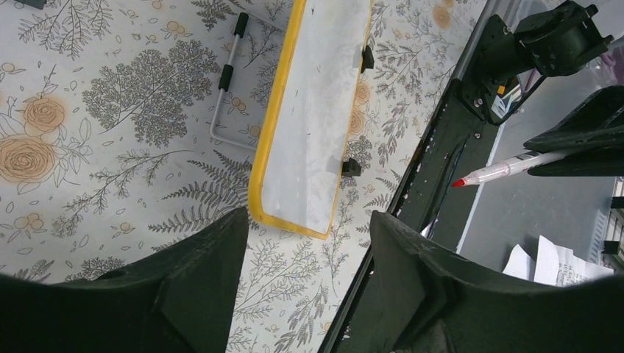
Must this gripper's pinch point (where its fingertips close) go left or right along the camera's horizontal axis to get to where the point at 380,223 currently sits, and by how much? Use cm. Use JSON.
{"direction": "right", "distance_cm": 2.9}

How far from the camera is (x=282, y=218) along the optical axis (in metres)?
0.192

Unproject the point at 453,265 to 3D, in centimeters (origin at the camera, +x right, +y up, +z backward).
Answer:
(3.7, -2.3, -8.3)

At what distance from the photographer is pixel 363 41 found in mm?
381

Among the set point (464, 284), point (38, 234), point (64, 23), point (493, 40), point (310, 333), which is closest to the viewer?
point (464, 284)

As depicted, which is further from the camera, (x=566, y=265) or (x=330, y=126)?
(x=566, y=265)

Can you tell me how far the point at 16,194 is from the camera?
0.252 m

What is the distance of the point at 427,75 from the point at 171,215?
40.0 centimetres

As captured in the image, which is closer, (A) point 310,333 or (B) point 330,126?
(B) point 330,126

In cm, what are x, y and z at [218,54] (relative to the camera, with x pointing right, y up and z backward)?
(-10.2, 13.4, -33.6)

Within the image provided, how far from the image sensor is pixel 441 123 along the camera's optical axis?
0.476m

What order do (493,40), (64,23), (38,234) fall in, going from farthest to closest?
(493,40), (64,23), (38,234)

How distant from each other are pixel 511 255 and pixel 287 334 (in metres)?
0.397

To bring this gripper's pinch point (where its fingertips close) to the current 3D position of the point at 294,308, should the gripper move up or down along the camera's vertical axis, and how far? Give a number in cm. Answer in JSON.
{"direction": "down", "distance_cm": 12.3}

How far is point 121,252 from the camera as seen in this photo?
28.0cm

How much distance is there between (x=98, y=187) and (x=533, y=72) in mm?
725

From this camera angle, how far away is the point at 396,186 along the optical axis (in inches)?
16.85

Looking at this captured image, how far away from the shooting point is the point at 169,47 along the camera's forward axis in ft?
1.031

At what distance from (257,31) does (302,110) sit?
21.2cm

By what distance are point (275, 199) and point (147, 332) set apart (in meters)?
0.115

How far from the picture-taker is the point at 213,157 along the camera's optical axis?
32.3 cm

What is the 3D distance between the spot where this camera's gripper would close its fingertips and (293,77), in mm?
80

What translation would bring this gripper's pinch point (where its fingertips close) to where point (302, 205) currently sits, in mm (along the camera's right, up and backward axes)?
(-6, 0, -83)

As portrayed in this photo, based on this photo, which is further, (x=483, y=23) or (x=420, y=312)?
(x=483, y=23)

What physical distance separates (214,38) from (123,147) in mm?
147

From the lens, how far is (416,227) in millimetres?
436

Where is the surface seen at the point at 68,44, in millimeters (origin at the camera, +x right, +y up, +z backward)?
(-217, 120, -277)
